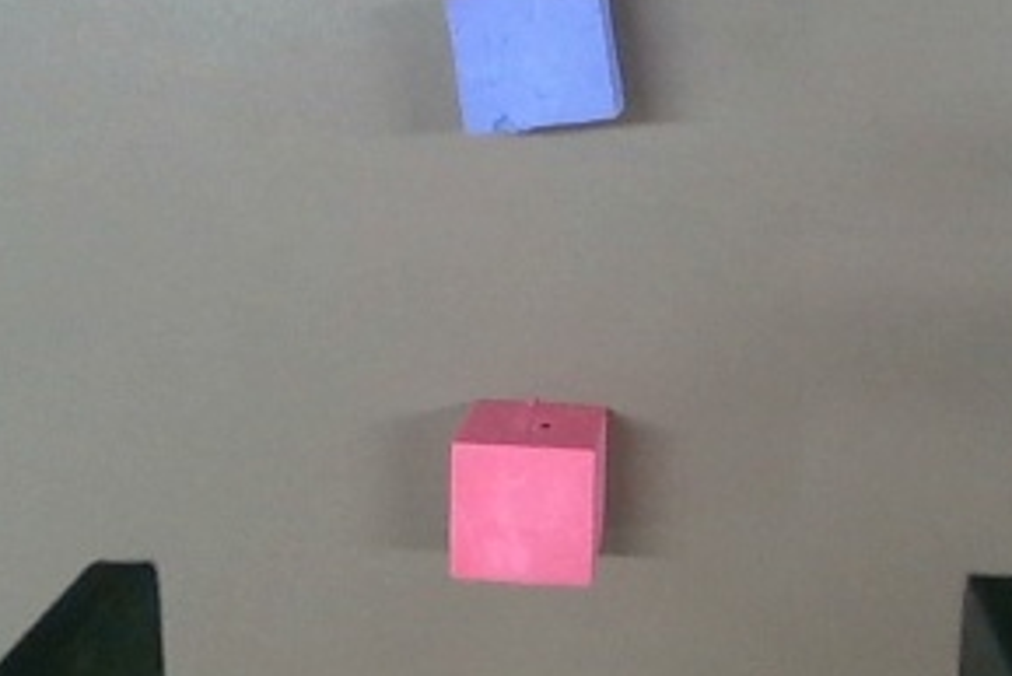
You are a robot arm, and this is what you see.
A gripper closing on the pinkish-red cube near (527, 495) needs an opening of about 0.065 m.
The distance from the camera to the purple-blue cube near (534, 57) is 0.542 m.
